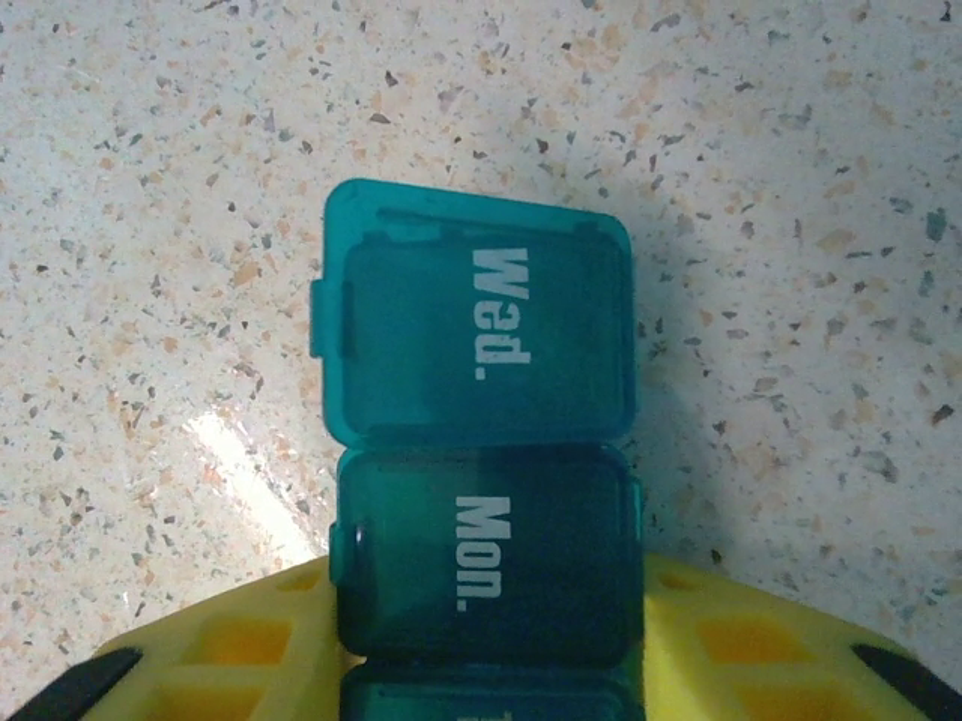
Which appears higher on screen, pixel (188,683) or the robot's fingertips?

In the frame, the robot's fingertips appear higher than pixel (188,683).

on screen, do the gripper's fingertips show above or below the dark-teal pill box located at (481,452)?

In the picture, the gripper's fingertips are below the dark-teal pill box located at (481,452).

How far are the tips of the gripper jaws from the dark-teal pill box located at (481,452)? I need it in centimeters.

Close to 2.9 centimeters.

